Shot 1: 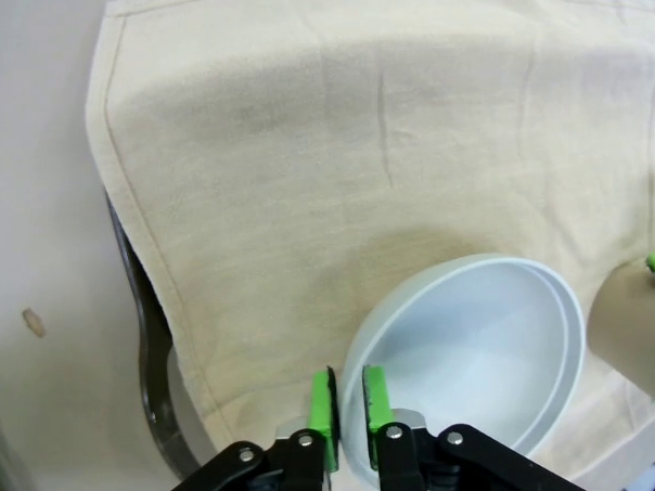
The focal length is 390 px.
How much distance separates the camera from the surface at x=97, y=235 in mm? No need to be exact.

147

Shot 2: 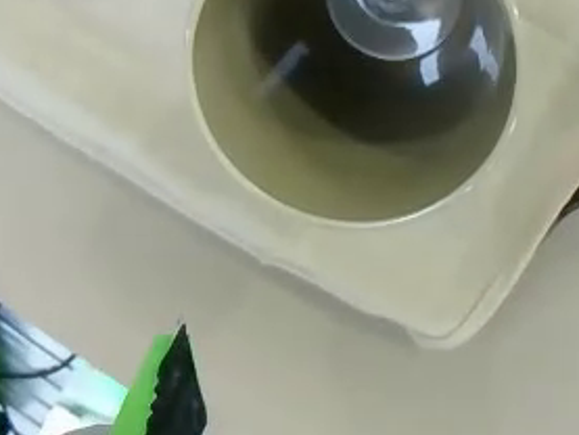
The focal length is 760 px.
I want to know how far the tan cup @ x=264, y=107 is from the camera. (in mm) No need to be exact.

240

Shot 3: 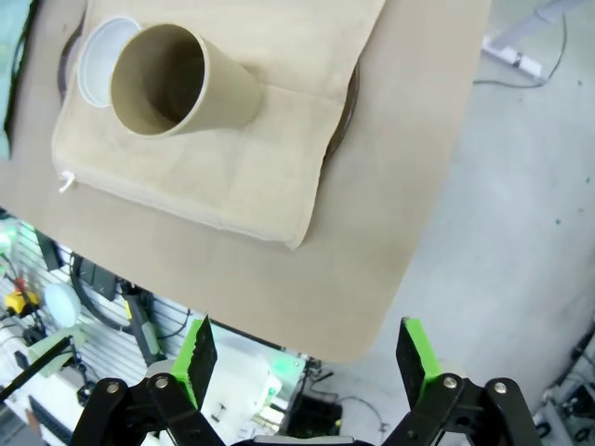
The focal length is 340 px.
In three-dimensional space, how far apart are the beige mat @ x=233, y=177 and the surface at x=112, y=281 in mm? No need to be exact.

452

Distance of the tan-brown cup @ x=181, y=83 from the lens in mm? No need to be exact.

307

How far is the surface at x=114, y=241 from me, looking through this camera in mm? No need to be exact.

443

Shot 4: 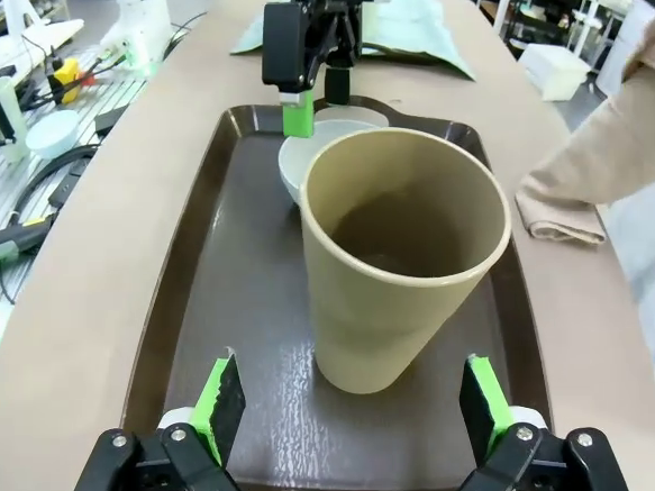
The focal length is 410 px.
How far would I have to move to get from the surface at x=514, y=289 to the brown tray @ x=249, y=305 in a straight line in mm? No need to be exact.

210

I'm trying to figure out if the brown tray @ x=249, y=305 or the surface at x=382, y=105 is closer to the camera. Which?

brown tray @ x=249, y=305

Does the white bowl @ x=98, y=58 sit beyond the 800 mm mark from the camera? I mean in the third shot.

no

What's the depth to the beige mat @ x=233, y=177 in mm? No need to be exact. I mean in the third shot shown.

367

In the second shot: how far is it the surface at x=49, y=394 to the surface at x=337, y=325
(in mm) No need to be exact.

381

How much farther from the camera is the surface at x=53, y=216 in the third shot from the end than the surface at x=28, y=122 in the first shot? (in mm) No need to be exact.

292

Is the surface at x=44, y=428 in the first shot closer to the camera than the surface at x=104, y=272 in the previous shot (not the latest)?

yes

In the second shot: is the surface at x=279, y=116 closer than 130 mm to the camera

no

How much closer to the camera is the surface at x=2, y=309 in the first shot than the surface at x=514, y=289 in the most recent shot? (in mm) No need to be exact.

167

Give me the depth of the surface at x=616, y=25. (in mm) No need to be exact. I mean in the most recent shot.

2252

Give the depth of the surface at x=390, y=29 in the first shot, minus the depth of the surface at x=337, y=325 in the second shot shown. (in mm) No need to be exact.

-244

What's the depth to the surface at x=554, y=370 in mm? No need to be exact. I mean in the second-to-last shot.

1299

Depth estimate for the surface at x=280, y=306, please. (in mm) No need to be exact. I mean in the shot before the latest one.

417

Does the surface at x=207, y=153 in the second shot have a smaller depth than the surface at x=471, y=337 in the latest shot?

no

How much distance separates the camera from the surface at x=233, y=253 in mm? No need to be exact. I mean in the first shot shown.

161

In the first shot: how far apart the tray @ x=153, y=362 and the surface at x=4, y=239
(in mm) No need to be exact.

90

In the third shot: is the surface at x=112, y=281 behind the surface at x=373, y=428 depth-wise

no

